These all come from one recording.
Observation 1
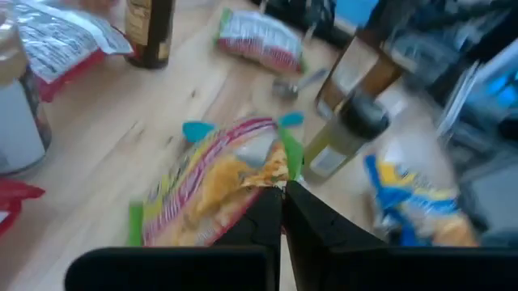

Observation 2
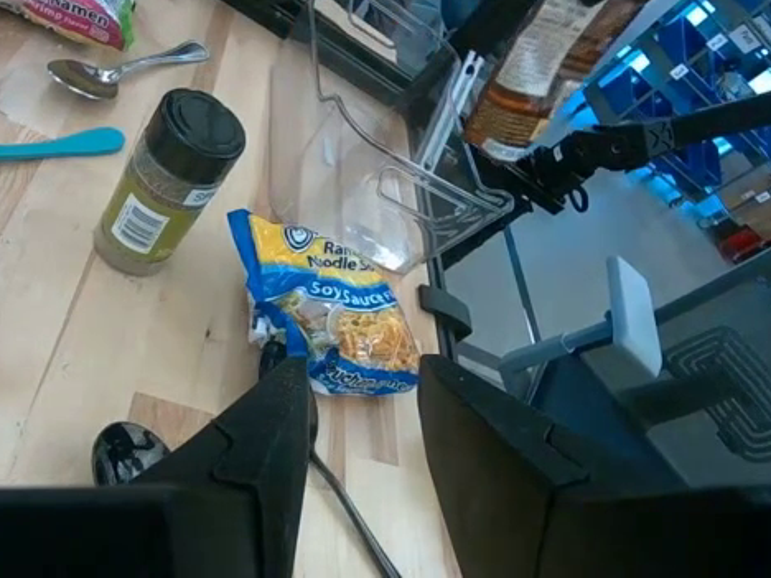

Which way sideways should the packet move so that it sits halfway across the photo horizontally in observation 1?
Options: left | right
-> right
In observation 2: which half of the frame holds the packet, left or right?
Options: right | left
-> left
